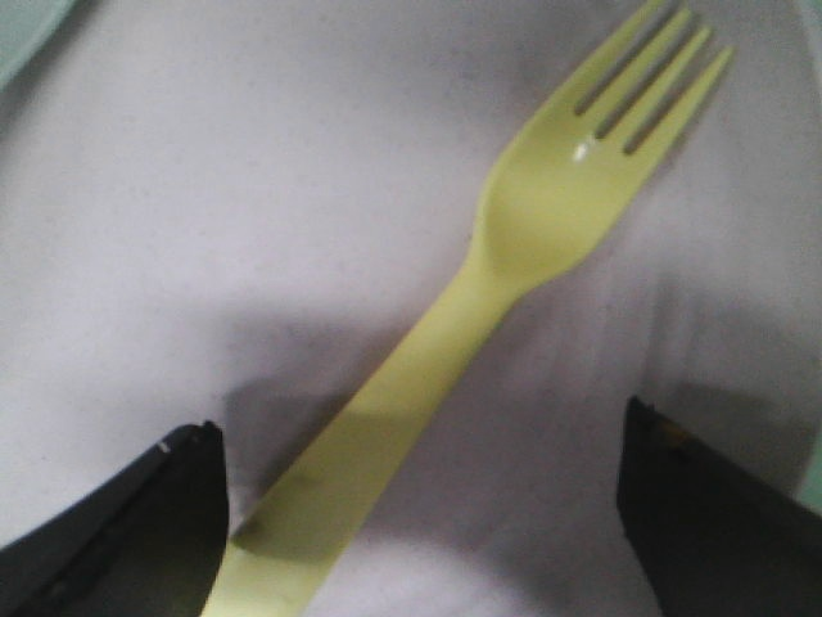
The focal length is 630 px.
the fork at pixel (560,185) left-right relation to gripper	right
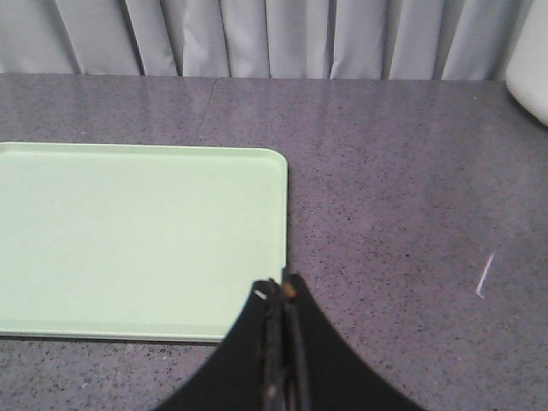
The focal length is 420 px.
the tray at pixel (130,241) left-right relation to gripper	left
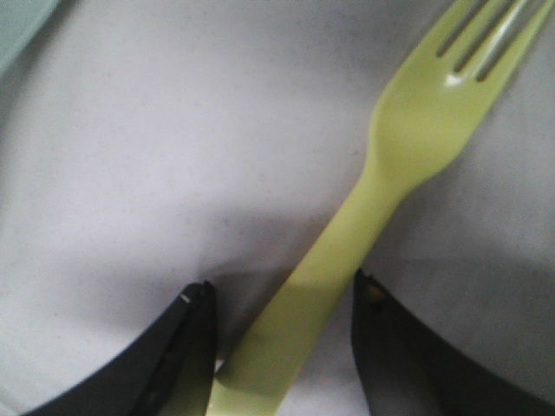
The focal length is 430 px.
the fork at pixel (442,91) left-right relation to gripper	right
